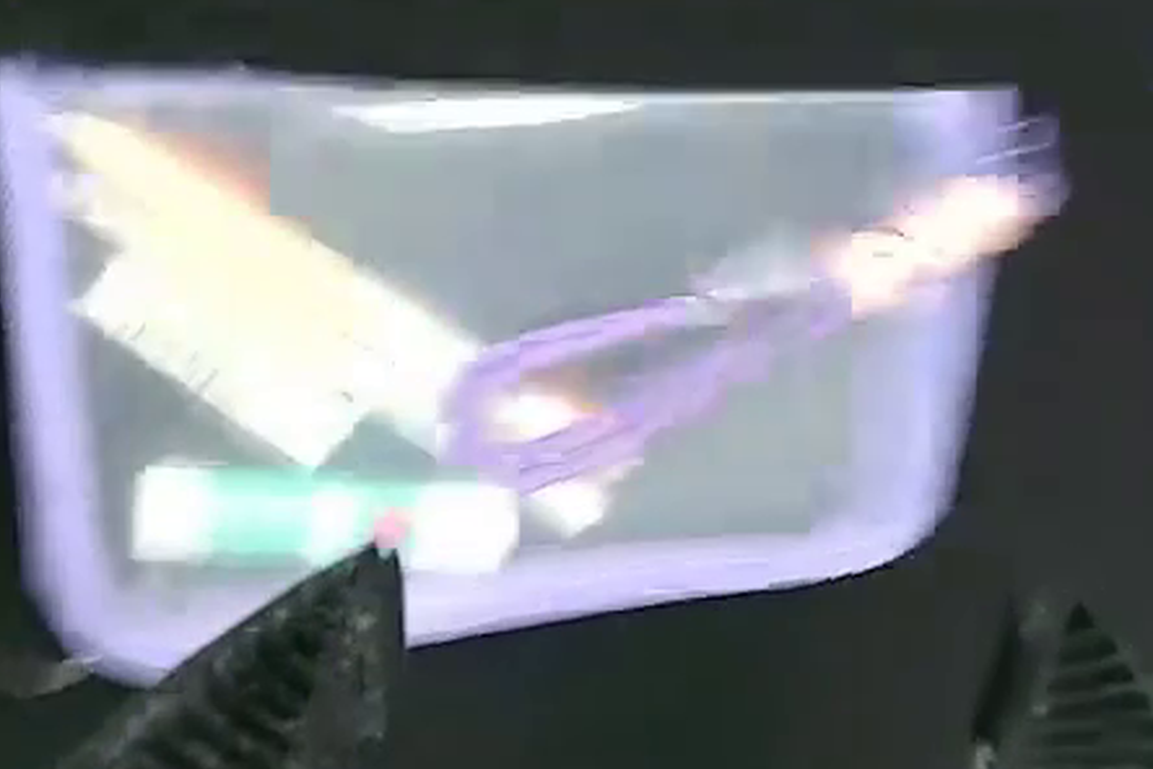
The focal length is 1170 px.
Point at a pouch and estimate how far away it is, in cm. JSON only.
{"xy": [468, 193], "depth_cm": 27.9}
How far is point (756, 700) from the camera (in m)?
0.33
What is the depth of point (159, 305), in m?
0.26
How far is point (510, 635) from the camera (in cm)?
30.1
